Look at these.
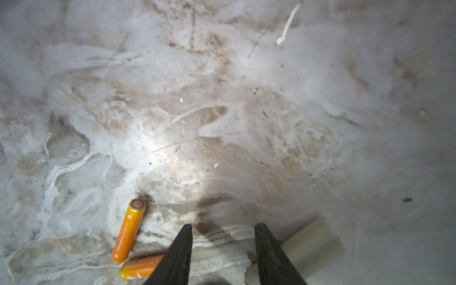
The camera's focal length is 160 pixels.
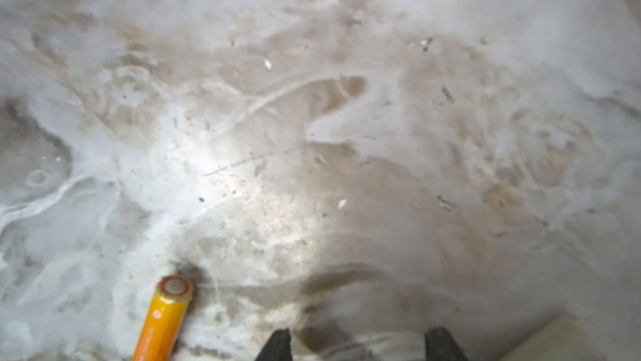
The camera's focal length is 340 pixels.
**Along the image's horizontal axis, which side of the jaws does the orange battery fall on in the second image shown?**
Left

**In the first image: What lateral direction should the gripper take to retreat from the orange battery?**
Right

